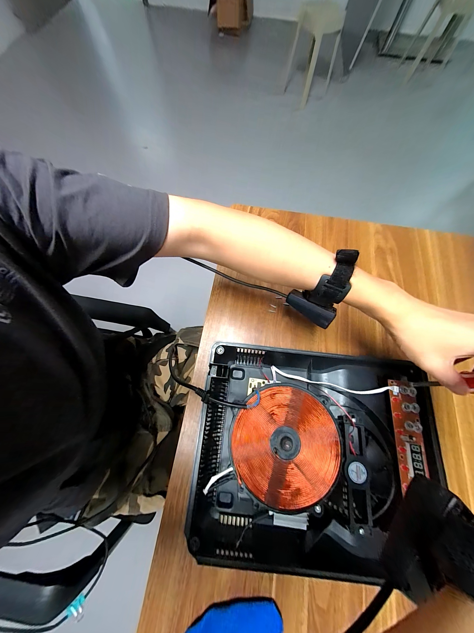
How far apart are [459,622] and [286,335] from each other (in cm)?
31.9

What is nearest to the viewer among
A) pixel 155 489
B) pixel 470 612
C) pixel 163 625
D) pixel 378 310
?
pixel 470 612

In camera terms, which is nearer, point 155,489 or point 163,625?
point 163,625

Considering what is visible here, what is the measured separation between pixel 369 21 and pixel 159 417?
8.301 feet

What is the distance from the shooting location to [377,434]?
1.011 ft

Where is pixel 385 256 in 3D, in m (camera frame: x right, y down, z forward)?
(0.339, -0.137, 0.462)

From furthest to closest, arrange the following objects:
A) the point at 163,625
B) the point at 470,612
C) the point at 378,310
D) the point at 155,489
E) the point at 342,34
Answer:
the point at 342,34 → the point at 155,489 → the point at 163,625 → the point at 378,310 → the point at 470,612

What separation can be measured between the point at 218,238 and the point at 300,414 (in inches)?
10.65

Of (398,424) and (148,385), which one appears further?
(148,385)

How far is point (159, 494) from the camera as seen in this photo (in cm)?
42.7

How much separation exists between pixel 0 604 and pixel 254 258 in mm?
681

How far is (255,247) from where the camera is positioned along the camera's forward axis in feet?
0.771

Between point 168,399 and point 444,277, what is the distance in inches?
26.83

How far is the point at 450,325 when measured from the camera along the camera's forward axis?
0.211m

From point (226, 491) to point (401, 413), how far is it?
0.943 feet

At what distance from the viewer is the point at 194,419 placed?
0.345 m

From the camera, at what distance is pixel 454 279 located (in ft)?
1.487

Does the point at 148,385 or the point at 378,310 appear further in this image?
the point at 148,385

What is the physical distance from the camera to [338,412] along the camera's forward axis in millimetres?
329

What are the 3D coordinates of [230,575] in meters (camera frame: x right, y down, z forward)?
(-0.009, 0.362, 0.283)

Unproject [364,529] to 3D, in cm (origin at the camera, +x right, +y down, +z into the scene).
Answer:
(16.8, 28.0, 26.6)

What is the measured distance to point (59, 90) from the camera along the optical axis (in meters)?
0.928

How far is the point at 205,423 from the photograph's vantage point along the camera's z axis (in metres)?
0.337
